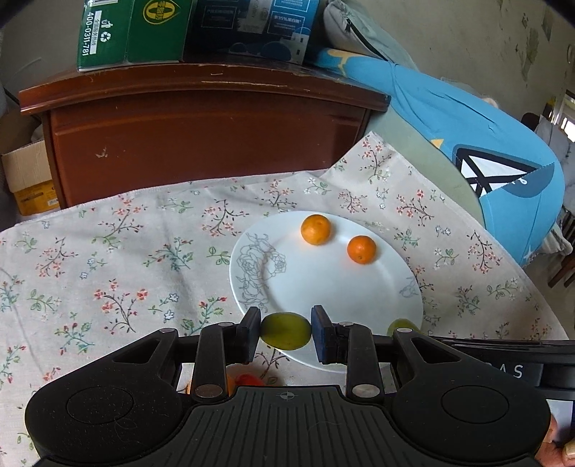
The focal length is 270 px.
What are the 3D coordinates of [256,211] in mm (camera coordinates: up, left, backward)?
(44, 39, -316)

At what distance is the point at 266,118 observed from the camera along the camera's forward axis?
0.309 metres

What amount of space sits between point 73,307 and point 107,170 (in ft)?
0.533

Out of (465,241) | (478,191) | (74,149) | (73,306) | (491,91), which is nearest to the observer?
(73,306)

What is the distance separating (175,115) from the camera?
0.252 meters

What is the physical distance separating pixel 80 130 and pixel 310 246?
0.294 metres

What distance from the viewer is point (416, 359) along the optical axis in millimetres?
71

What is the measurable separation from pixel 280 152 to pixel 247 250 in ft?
0.562

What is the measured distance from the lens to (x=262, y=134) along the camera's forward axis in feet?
1.070

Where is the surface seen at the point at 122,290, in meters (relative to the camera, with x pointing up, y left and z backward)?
(-0.038, 0.151, -0.208)

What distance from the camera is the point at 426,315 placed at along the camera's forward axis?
26.1 centimetres

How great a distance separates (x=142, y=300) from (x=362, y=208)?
0.318 m

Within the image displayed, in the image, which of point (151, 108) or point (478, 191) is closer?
point (151, 108)

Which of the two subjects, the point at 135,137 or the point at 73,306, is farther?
the point at 135,137

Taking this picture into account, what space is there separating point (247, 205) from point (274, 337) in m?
0.211

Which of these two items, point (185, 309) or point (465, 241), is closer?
point (185, 309)

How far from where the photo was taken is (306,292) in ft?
0.832

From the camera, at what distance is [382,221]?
377 millimetres

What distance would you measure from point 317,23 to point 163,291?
0.568 metres

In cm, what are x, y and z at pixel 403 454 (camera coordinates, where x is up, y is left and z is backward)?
(-4.2, -2.3, -3.9)

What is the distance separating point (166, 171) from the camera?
11.74 inches

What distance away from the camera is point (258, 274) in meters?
0.248

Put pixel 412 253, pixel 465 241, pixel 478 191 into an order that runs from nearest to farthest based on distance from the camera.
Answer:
1. pixel 478 191
2. pixel 465 241
3. pixel 412 253
